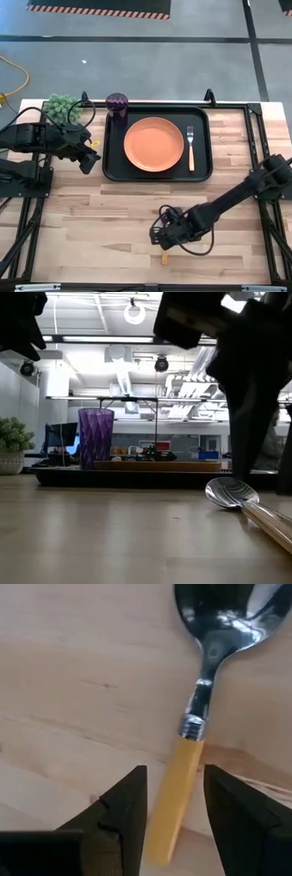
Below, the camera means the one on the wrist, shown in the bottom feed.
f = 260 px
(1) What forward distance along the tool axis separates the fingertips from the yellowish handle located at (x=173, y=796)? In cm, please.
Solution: Roughly 2.0 centimeters.
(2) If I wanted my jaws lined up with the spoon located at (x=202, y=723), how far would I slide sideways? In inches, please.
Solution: 0.4 inches to the right or so.
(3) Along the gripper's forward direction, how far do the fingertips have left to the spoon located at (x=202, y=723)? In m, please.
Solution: I'd say 0.015 meters.
